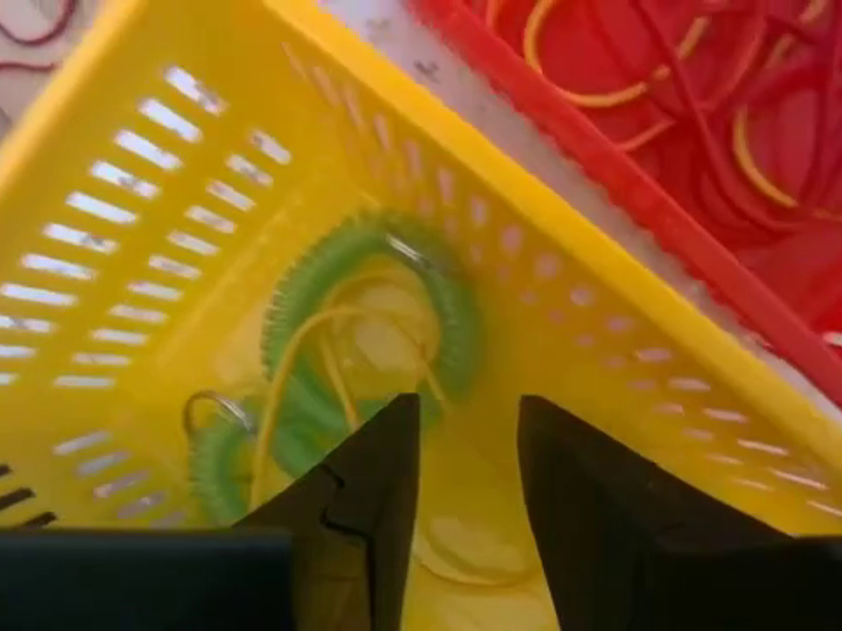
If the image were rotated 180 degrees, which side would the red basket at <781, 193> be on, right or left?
Left
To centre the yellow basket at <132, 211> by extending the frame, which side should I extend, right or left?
Left
